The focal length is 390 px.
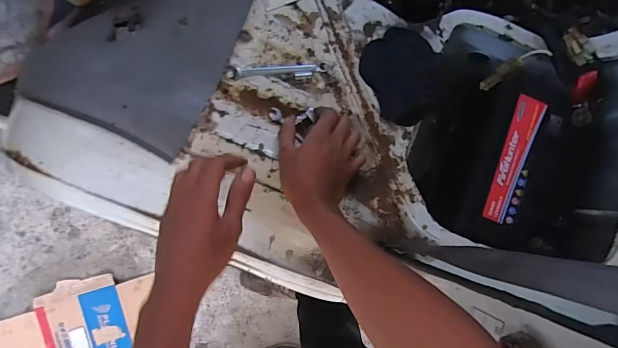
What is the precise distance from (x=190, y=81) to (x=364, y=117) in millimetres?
266

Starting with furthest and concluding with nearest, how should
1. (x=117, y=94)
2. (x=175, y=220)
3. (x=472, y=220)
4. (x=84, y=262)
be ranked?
(x=84, y=262) → (x=472, y=220) → (x=117, y=94) → (x=175, y=220)

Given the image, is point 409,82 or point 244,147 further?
point 409,82

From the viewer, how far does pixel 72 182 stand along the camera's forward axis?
526 millimetres

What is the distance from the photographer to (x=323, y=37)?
59.7 centimetres

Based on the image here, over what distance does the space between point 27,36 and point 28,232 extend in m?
0.71

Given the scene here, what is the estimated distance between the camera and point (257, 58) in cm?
58.8

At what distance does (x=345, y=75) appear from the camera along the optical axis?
607 mm

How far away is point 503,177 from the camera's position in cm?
59.5

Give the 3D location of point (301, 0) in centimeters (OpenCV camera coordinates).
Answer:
(-1.2, -26.4, 58.9)

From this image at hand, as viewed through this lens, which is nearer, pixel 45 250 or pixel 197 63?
pixel 197 63

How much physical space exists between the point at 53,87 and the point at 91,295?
0.91m

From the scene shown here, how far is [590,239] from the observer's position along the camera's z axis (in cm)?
62.5

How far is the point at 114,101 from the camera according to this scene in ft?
1.70

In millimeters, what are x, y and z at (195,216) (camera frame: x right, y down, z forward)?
(-113, 42, 387)

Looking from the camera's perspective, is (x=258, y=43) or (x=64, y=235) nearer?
(x=258, y=43)

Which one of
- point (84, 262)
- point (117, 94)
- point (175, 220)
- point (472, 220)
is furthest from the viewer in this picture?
point (84, 262)

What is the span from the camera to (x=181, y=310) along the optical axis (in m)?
0.35

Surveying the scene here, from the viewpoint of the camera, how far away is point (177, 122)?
1.755 ft

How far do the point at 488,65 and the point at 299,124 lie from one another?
39.1 centimetres

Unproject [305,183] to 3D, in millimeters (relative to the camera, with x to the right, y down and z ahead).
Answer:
(-4, 12, 495)

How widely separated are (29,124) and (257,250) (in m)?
0.36

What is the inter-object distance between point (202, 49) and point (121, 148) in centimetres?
18.2
